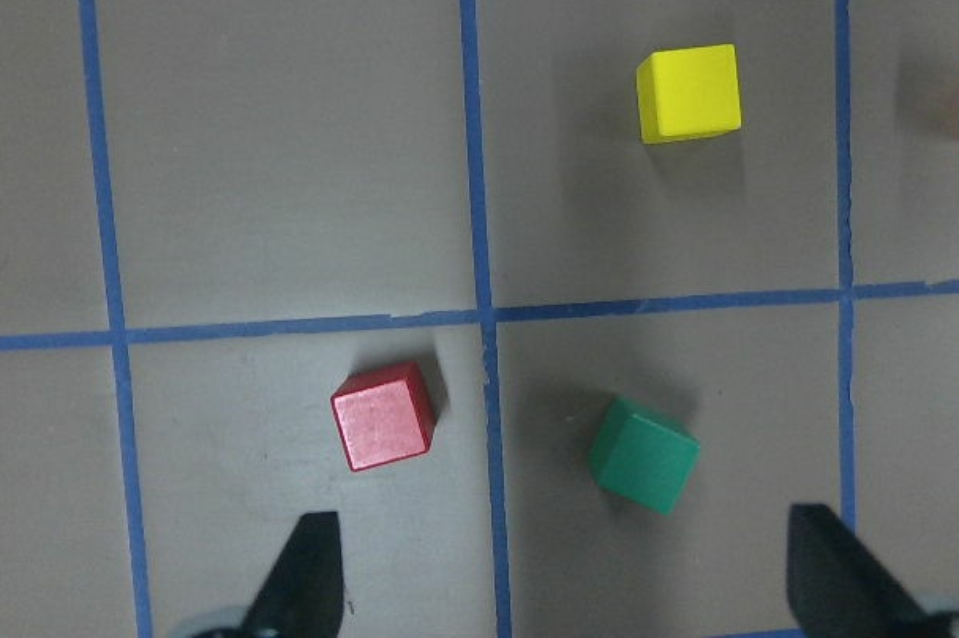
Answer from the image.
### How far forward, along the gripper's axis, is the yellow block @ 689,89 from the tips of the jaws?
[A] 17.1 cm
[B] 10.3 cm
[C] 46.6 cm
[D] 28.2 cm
[D] 28.2 cm

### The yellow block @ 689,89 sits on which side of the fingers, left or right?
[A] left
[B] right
[B] right

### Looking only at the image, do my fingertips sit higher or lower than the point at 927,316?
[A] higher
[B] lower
[B] lower

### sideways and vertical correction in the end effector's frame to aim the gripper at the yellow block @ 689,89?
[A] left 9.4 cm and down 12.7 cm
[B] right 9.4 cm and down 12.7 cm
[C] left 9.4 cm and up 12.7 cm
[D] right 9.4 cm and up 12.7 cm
[D] right 9.4 cm and up 12.7 cm

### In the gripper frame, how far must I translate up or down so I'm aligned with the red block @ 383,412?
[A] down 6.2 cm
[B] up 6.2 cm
[A] down 6.2 cm

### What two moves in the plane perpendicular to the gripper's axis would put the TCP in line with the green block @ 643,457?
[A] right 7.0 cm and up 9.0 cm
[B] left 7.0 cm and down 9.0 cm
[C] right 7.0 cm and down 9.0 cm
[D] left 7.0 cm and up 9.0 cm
[C] right 7.0 cm and down 9.0 cm

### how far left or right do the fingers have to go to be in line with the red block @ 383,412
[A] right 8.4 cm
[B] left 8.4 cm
[B] left 8.4 cm

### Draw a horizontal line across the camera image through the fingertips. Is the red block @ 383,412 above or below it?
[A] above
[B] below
[A] above

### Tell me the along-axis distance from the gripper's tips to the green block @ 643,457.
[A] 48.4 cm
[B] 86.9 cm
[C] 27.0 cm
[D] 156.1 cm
[C] 27.0 cm

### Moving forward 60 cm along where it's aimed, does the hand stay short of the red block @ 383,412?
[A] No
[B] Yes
[A] No

